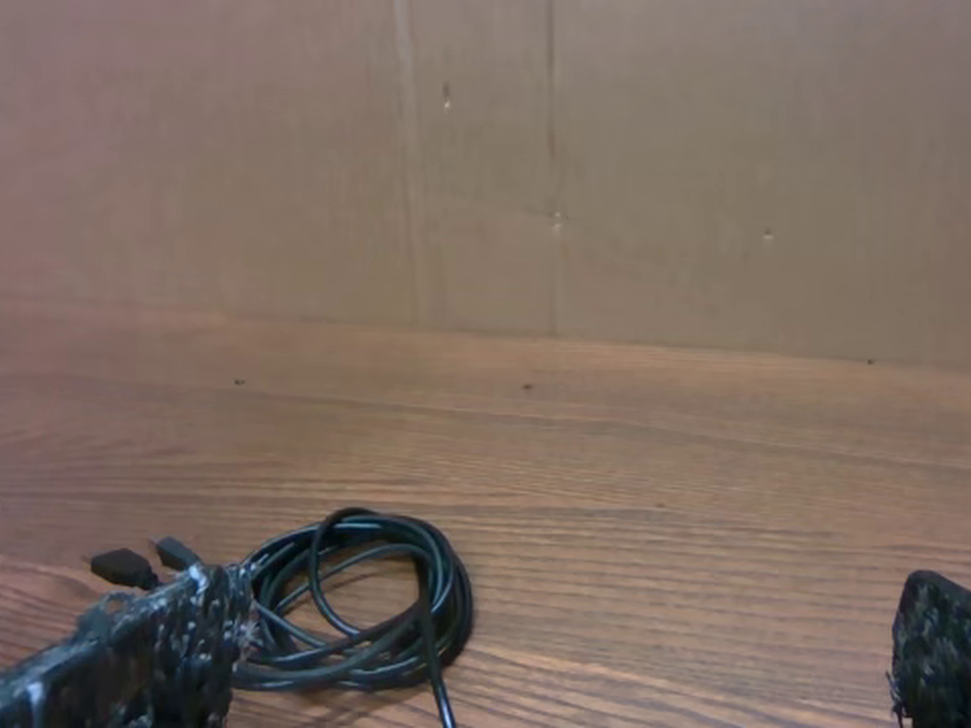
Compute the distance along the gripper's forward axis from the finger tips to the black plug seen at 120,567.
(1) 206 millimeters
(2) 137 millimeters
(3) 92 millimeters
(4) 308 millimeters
1
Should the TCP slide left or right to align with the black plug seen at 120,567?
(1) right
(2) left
2
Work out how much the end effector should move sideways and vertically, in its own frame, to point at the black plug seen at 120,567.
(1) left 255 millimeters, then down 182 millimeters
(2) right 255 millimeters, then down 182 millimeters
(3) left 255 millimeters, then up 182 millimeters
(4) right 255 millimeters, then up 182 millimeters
1
